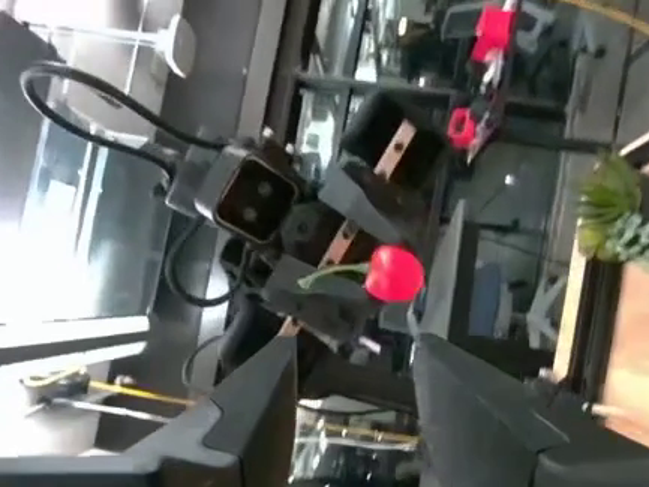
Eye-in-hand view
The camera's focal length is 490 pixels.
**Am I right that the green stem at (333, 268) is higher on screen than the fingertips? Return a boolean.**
True.

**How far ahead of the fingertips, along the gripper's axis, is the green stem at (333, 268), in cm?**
16.1 cm from the fingertips.

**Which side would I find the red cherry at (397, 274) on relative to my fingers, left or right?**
Easy: right.

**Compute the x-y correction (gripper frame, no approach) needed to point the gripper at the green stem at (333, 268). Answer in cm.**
Go 0.1 cm left and 4.0 cm down.

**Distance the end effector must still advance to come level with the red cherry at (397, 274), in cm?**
Looks like 9.9 cm.

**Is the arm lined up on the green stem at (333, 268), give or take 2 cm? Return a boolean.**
False

